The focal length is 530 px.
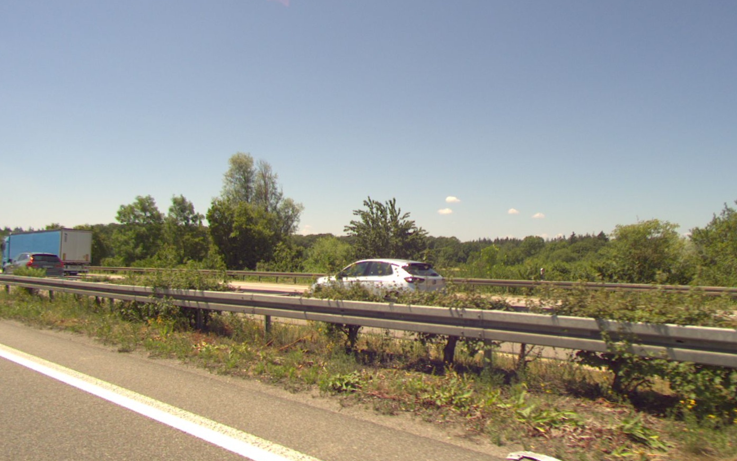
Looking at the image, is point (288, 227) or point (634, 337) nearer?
point (634, 337)

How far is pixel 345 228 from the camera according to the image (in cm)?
4365

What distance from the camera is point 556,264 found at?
2825cm

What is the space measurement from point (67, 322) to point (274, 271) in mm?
33305

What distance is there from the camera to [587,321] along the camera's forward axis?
4778 millimetres

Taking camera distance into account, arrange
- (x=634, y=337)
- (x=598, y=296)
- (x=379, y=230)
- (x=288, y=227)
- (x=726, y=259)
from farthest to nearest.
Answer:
(x=288, y=227)
(x=379, y=230)
(x=726, y=259)
(x=598, y=296)
(x=634, y=337)

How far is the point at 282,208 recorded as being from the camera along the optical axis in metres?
54.2

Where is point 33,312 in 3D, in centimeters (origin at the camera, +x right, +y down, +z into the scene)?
(-838, 199, 1355)

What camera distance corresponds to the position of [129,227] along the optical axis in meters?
68.4

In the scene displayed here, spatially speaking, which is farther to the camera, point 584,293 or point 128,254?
point 128,254

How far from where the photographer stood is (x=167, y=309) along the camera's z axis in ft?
32.0

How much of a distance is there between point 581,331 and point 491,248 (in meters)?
28.0

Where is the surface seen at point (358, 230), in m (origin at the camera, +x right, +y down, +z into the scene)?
(-0.82, 0.02, 43.53)

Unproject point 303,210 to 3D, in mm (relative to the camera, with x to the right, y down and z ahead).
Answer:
(-6798, -2025, 55237)

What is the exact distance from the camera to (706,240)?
81.7 feet

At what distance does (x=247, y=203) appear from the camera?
53.5 meters

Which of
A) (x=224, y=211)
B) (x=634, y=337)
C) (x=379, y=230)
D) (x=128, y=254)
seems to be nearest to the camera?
(x=634, y=337)

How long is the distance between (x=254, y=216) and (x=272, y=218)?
2409mm

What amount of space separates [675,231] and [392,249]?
854 inches

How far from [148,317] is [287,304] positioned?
473 centimetres

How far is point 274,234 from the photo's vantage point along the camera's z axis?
49.6m

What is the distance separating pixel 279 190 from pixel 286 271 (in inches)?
507
